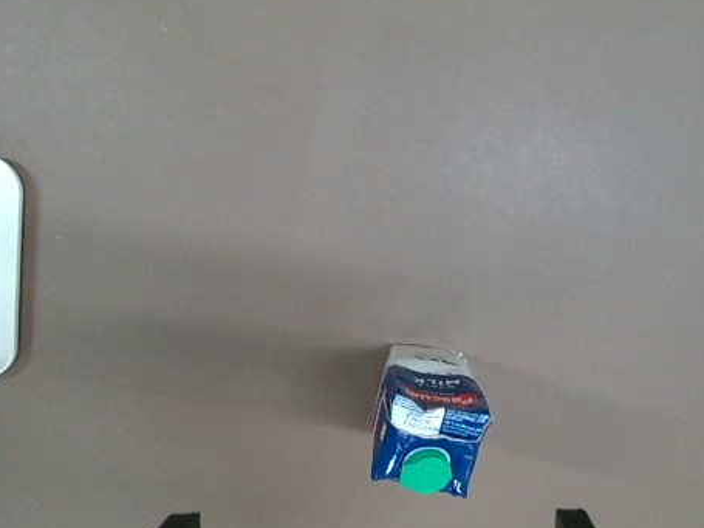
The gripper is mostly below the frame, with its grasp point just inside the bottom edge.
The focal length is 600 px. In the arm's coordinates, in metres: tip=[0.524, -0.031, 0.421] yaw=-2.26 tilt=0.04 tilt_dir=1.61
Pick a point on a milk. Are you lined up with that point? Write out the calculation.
Milk: pixel (427, 431)
Where the gripper would land: (417, 300)
Error right in the picture ~ 0.011 m
Error up in the picture ~ -0.057 m
Picture right, in the arm's axes = (cos(yaw), sin(yaw)) = (cos(-2.26), sin(-2.26)) = (-0.636, -0.772)
Picture up, in the arm's axes = (-sin(yaw), cos(yaw)) = (0.772, -0.636)
Move = error right * picture right + error up * picture up = 0.011 * (-0.636, -0.772) + (-0.057) * (0.772, -0.636) = (-0.051, 0.028) m
New position = tip + move = (0.524, -0.031) + (-0.051, 0.028) = (0.473, -0.003) m
Length of the move = sqrt((-0.051)**2 + 0.028**2) = 0.058 m
Lined up (within 0.02 m)? 0.058 >= 0.02, so no
